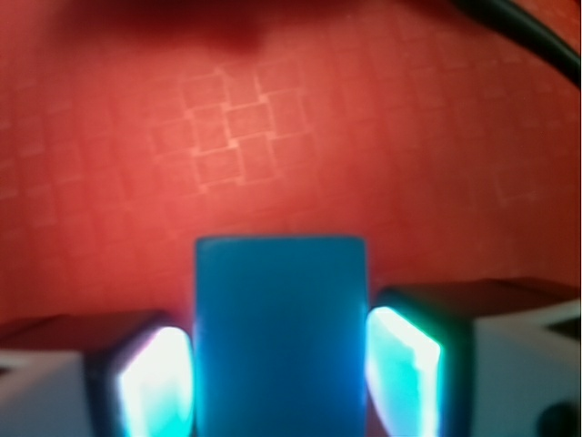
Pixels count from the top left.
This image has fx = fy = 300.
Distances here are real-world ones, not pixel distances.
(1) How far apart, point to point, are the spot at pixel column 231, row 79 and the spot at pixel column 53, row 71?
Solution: My estimate is 4.8 cm.
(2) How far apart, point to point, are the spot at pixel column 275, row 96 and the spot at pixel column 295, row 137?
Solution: My estimate is 1.2 cm.
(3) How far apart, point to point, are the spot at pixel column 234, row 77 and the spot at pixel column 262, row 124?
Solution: My estimate is 1.4 cm.
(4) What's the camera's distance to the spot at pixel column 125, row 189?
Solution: It's roughly 7.4 cm from the lens.
